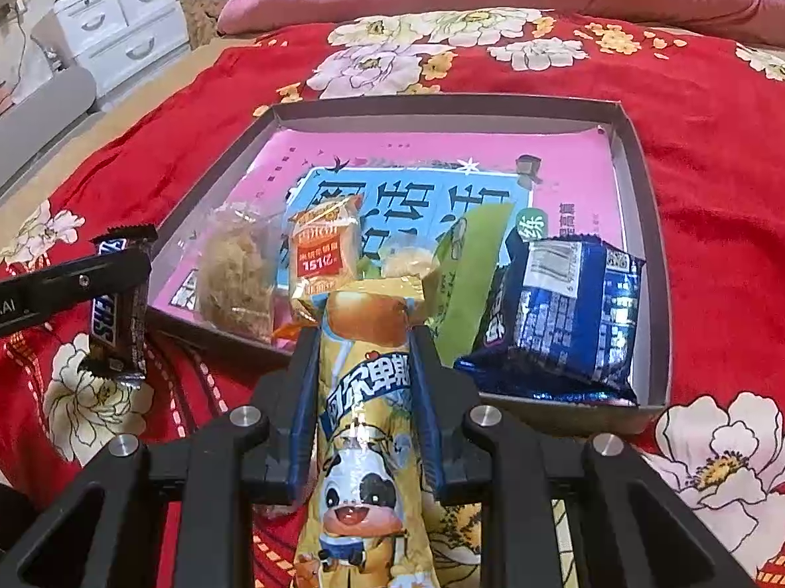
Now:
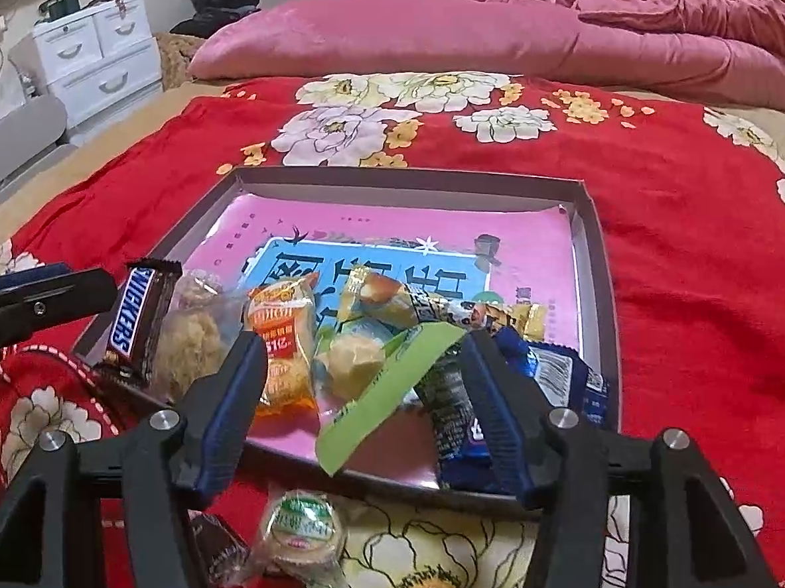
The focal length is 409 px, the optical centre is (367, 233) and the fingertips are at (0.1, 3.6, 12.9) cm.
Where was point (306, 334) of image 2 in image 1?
[352, 250]
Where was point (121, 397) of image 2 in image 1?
[166, 333]
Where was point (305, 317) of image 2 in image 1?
[350, 235]
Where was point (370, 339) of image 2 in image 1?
[420, 252]
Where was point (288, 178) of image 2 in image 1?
[325, 112]
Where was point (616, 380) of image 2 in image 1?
[664, 288]
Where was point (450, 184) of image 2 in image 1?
[488, 108]
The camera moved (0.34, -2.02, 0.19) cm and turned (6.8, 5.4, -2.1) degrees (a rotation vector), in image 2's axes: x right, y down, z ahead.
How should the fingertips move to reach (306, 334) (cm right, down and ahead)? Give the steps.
Match in image 1: (352, 250)
Lens distortion: too large to triangulate
Depth ≈ 20.8 cm
Right of the camera ≈ -3.2 cm
Down from the camera ≈ 5.3 cm
From the fingertips = (right, down, depth) - fingertips = (-3.2, 5.3, 20.8) - (0.1, 3.6, 12.9) = (-3.3, 1.7, 7.9) cm
If I closed now, would that point be between the fingertips? no
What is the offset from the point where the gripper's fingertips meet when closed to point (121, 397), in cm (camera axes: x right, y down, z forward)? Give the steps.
Match in image 1: (166, 333)
Lens distortion: too large to triangulate
Depth ≈ 19.9 cm
Right of the camera ≈ -14.8 cm
Down from the camera ≈ 9.9 cm
From the fingertips = (right, down, depth) - fingertips = (-14.8, 9.9, 19.9) - (0.1, 3.6, 12.9) = (-14.9, 6.3, 7.0) cm
If I closed now, would that point be between the fingertips? no
